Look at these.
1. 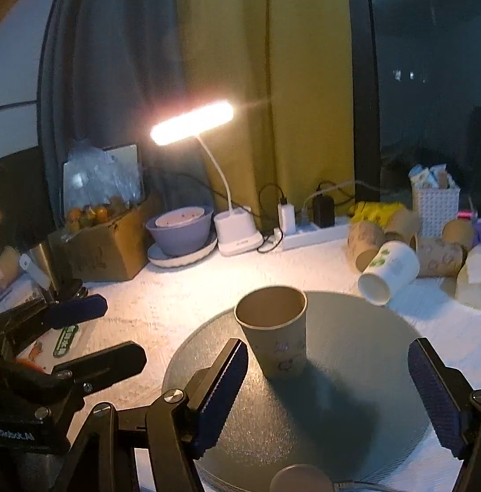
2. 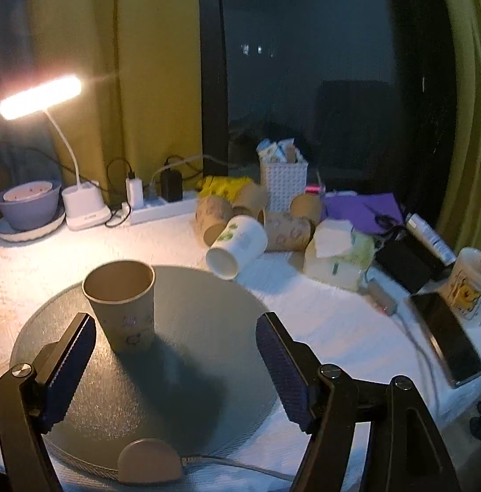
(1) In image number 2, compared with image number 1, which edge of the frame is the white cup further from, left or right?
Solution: right
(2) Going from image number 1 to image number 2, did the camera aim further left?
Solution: no
